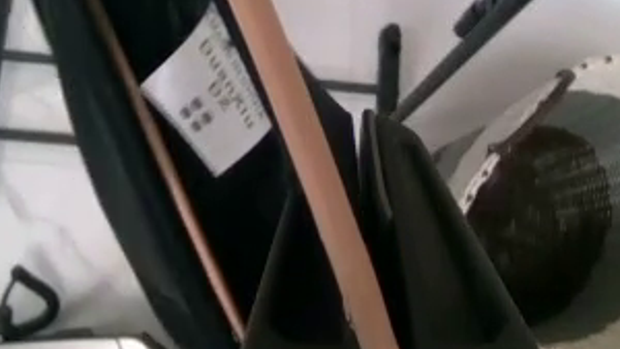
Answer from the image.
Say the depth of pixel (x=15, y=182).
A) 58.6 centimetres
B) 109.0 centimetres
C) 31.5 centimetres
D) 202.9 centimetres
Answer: B
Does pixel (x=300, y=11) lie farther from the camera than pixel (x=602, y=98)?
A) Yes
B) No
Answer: A
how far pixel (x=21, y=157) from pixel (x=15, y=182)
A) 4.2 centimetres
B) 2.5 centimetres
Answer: A
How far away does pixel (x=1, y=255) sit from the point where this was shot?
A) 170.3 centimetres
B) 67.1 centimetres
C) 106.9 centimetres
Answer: C
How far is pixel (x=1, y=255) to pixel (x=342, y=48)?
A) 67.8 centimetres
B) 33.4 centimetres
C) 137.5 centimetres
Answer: A
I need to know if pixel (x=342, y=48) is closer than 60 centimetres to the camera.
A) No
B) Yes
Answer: A
